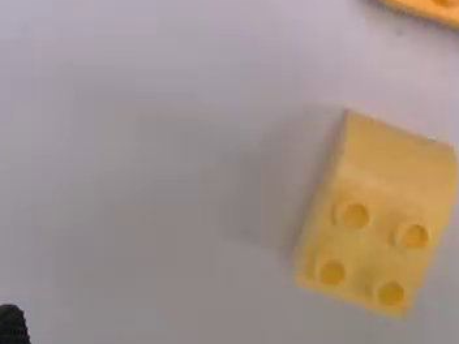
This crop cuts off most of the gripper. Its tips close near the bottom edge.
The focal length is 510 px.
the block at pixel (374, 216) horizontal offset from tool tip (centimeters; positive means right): 2.7
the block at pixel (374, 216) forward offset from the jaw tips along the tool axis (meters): 0.044
